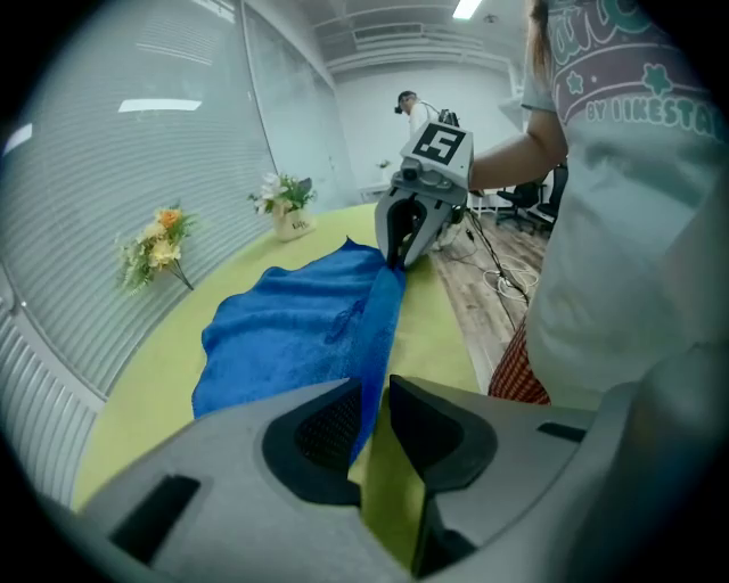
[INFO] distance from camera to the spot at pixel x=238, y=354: 145 mm
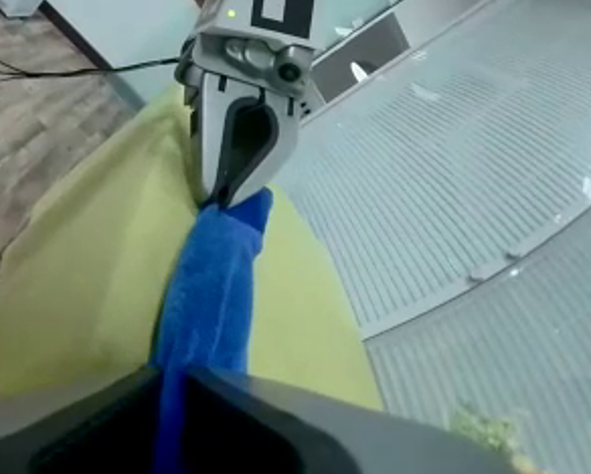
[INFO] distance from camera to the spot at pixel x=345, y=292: 783 mm
